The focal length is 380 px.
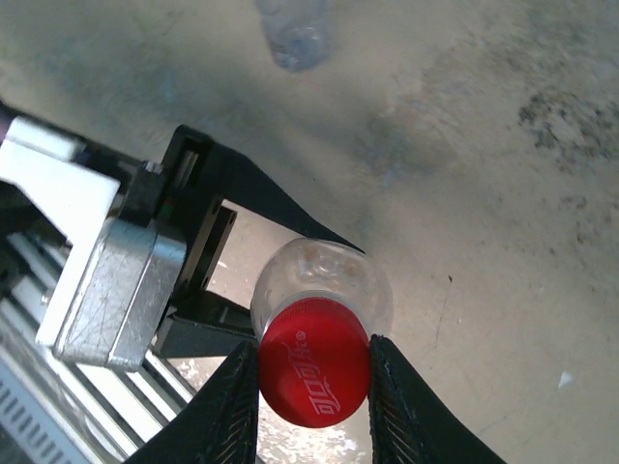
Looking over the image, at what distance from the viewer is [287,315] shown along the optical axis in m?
0.091

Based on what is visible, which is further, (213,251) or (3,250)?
(3,250)

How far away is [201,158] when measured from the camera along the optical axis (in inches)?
6.69

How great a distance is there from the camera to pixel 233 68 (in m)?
0.359

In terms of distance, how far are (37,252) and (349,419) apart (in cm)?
40.2

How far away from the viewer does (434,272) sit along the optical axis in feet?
1.085

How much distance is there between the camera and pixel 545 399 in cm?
31.6

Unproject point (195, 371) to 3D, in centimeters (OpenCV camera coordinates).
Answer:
(-10.3, 12.8, 34.2)

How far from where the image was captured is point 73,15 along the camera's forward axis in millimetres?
377

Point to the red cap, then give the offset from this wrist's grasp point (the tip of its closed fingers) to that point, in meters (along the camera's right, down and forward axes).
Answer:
(312,362), offset (-0.001, -0.003, -0.012)

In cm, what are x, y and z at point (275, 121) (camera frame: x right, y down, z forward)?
(-3.2, -10.1, 35.2)

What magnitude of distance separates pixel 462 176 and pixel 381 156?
0.241ft

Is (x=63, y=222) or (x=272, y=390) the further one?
(x=63, y=222)

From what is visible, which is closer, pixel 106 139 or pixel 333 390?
pixel 333 390

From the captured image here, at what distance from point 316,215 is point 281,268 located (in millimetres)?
181

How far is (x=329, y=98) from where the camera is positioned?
349 mm

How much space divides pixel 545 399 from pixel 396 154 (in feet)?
0.802

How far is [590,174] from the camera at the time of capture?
325 mm
